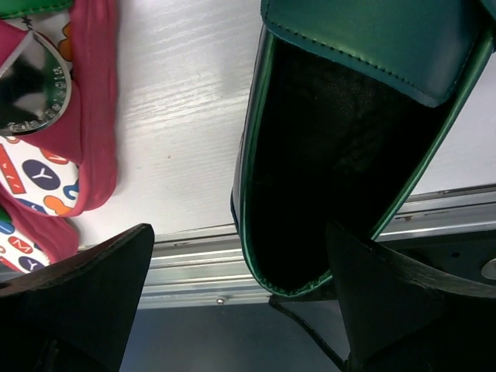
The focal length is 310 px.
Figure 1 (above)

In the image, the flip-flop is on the left.
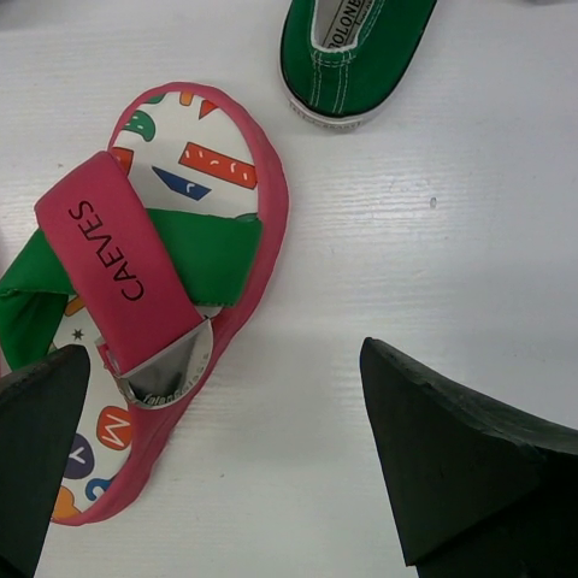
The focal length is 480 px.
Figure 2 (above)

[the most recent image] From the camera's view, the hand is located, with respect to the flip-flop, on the right.
